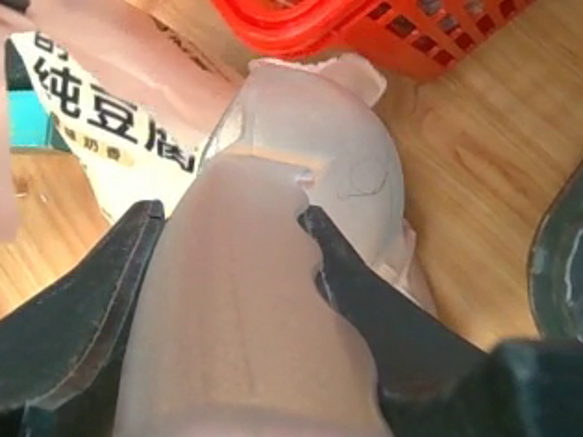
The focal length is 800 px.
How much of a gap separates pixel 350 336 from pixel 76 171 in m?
0.509

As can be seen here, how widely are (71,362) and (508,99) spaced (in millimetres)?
426

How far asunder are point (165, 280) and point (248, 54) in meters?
0.439

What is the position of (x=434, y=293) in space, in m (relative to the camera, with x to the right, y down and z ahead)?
(0.081, 0.042, 0.476)

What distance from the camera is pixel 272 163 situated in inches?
6.40

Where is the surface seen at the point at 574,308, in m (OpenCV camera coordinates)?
(0.125, 0.039, 0.373)

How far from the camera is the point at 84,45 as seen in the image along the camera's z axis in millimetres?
290

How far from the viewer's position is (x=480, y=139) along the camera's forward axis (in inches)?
18.55

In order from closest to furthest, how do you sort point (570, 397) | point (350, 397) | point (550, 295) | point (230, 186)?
point (570, 397), point (350, 397), point (230, 186), point (550, 295)

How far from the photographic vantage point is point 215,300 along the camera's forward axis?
0.097 metres

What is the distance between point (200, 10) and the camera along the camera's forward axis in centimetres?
54.3

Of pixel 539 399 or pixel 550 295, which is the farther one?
pixel 550 295

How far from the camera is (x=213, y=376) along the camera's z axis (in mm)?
80

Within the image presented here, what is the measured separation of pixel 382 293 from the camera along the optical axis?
10.0 cm

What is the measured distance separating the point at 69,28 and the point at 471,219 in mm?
270

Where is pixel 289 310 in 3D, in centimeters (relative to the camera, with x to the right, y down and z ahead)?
(0.0, 1.0, 9.5)

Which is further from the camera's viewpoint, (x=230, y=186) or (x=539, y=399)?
(x=230, y=186)

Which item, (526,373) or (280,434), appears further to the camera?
(280,434)

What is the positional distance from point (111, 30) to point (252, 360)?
24.0 cm

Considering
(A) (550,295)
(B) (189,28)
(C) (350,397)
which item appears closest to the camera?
(C) (350,397)

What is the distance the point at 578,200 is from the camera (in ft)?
1.254

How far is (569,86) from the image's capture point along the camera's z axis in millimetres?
457
